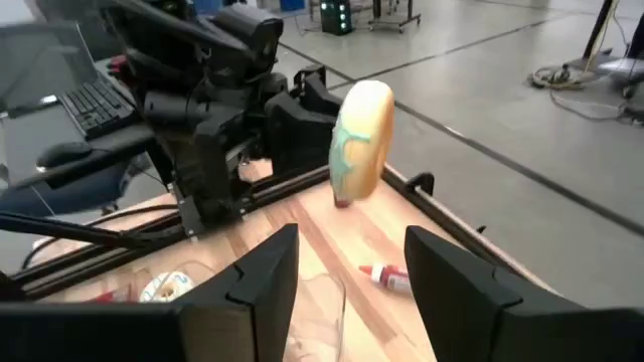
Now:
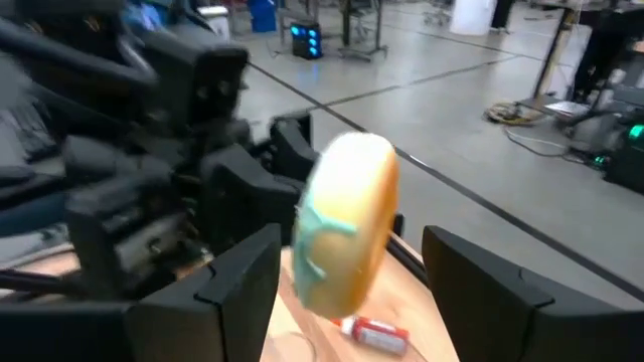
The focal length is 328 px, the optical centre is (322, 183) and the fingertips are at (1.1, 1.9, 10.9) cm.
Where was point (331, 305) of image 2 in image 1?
[356, 187]
